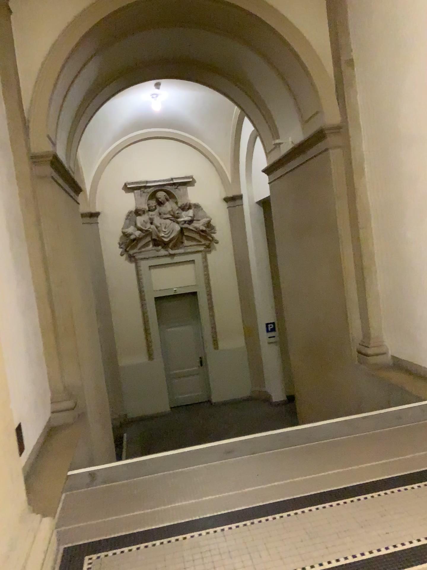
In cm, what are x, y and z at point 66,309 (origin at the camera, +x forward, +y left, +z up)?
(477, 147, -31)

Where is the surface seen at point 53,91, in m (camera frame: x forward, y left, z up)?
(4.69, 1.58, 1.86)

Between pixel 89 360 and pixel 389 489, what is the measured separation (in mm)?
3297

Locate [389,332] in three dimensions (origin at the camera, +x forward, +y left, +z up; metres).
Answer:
(4.98, -1.86, -0.56)

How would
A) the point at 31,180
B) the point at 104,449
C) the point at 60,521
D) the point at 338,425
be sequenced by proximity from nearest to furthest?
the point at 60,521 < the point at 338,425 < the point at 31,180 < the point at 104,449

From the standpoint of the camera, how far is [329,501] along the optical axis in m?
2.57

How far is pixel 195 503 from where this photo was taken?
2703 millimetres

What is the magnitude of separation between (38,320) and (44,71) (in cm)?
241

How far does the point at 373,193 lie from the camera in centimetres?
468

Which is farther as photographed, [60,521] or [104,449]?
[104,449]

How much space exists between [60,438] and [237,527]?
2.23m

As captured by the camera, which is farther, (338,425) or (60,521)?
(338,425)

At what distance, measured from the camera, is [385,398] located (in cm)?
475

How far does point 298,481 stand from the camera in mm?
2809

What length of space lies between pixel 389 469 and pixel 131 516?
5.00 feet

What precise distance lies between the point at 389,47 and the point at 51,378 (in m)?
4.31

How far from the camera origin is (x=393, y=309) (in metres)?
4.85

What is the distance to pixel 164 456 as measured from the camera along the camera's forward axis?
338cm

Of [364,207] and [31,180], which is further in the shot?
[364,207]

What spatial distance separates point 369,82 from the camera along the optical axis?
4531 millimetres

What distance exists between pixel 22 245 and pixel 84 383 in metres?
1.62

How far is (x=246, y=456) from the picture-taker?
3.25 m

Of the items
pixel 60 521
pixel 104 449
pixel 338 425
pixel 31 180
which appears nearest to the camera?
pixel 60 521
